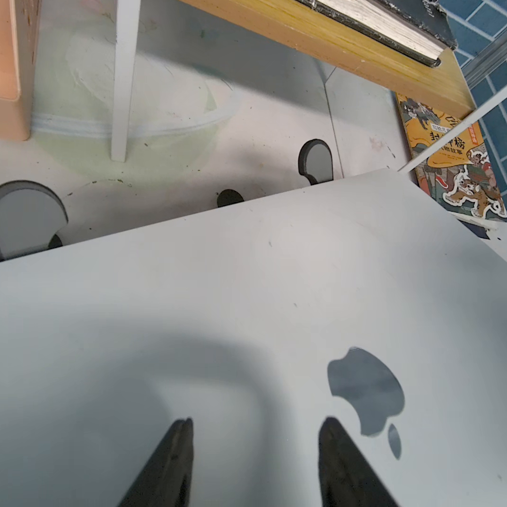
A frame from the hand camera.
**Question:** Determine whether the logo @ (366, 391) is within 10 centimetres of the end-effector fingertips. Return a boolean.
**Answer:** True

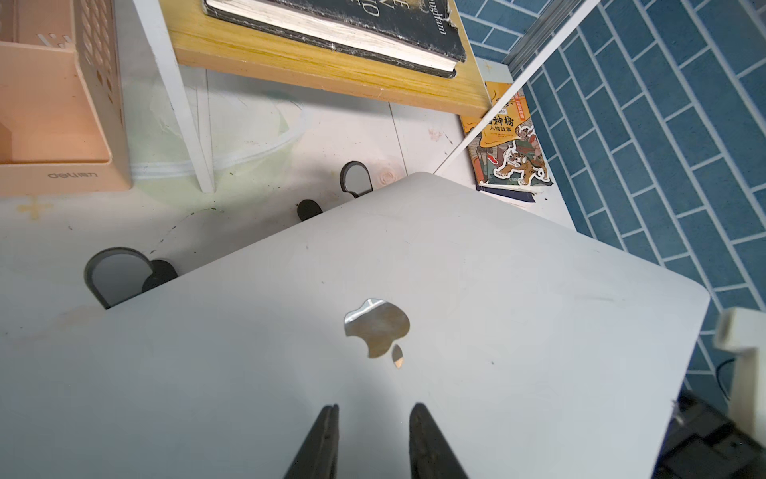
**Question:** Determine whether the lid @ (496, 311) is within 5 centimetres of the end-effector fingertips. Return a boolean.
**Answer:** False

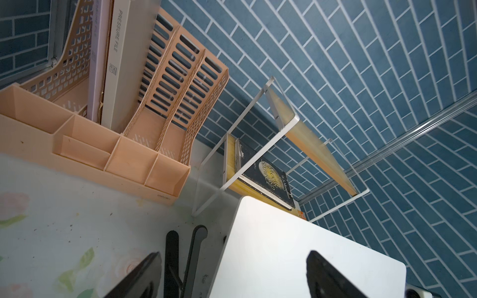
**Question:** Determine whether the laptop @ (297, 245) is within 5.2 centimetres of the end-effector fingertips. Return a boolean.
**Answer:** False

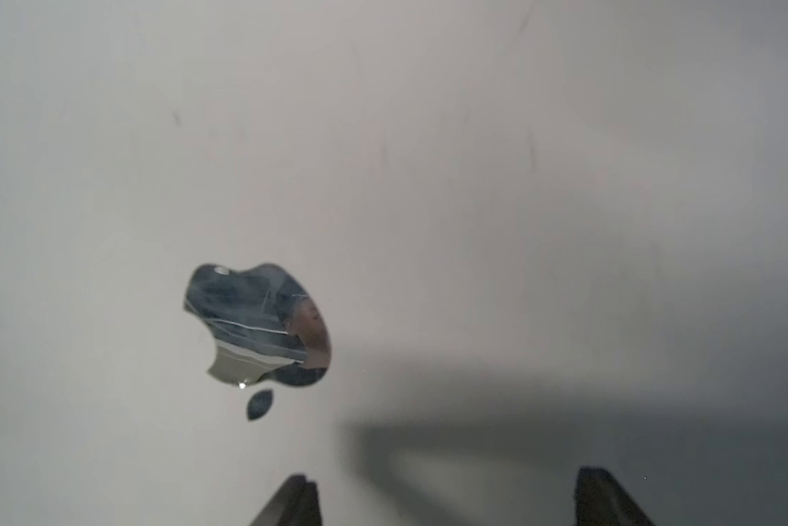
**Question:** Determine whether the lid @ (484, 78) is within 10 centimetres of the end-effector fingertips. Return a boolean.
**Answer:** True

